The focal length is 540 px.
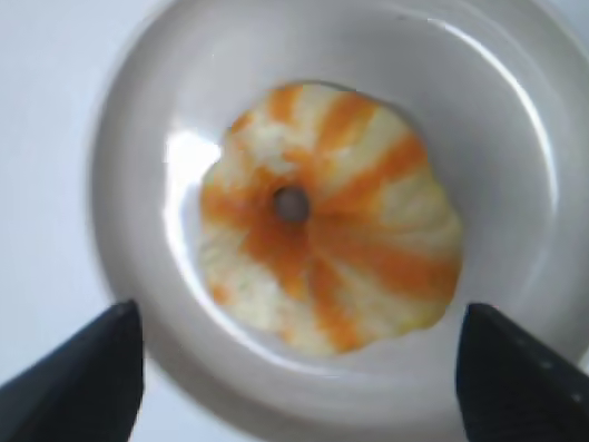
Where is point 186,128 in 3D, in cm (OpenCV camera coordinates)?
(-4.6, -3.9, 23.0)

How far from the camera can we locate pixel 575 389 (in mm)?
85

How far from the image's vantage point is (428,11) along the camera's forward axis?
0.22m

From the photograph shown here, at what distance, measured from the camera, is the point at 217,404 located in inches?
9.03

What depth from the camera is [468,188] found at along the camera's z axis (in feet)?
0.76

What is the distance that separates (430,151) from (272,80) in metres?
0.07

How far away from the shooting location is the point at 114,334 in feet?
0.34

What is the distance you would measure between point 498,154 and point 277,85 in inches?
3.78

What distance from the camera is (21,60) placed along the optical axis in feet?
0.76

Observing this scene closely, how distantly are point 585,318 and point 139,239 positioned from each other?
0.612 feet

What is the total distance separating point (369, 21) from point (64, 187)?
0.15 m

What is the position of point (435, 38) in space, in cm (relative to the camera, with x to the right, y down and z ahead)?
(5.7, -7.4, 22.0)

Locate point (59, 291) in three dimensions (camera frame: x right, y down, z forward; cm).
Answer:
(-10.6, 3.1, 24.7)

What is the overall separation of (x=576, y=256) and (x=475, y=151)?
0.06 metres

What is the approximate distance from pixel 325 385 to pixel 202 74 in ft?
0.47

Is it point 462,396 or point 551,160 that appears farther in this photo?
point 551,160

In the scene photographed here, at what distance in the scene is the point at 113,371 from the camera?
0.339ft

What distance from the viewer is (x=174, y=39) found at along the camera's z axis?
0.729 feet

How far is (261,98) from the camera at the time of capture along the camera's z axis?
226 mm

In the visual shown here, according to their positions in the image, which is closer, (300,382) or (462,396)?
(462,396)

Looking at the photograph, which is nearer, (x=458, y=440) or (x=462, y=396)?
(x=462, y=396)
